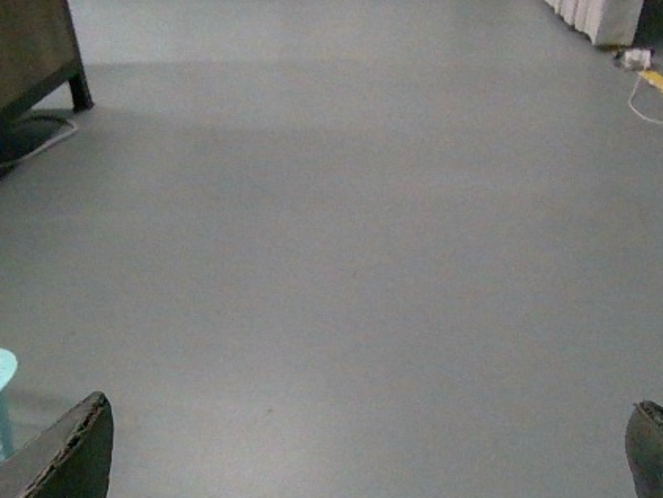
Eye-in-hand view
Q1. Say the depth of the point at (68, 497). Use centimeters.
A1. 8.0 centimeters

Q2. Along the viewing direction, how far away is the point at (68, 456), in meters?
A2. 0.080 meters

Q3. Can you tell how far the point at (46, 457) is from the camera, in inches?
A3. 3.1 inches

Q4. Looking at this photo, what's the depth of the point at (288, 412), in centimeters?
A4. 82.5 centimeters

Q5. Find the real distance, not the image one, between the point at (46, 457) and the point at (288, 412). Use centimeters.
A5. 77.1 centimeters

